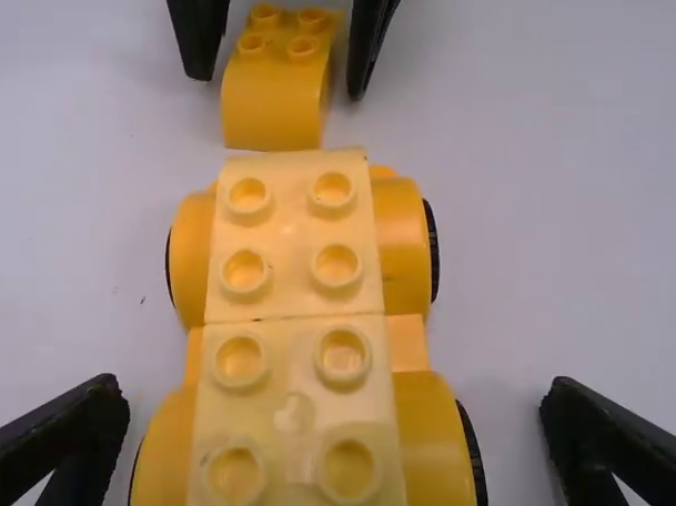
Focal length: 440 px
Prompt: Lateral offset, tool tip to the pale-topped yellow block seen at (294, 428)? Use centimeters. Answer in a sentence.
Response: Lining my fingers up with the pale-topped yellow block seen at (294, 428) takes a sideways move of 0.6cm to the left.

